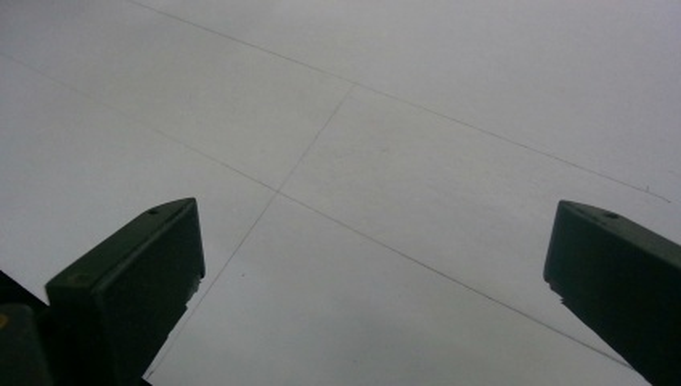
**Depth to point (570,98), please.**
Approximately 21.9 centimeters.

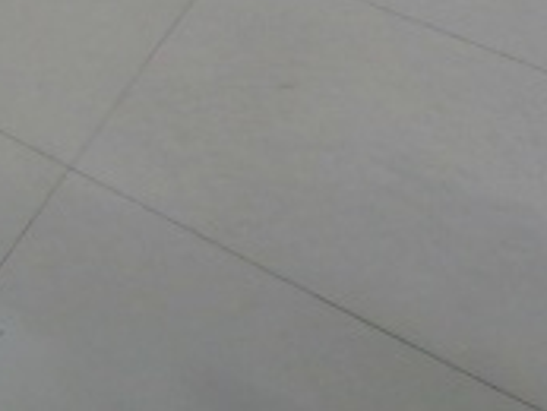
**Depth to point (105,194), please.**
Approximately 18.7 centimeters.

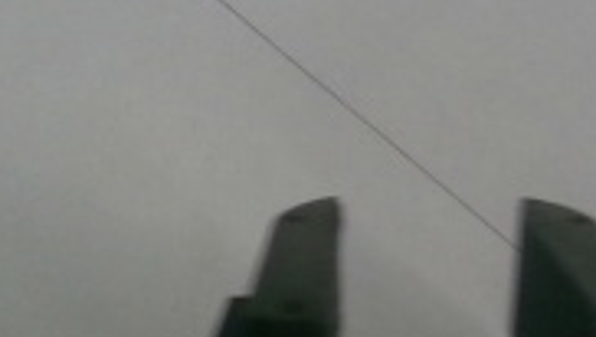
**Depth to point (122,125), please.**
Approximately 17.7 centimeters.

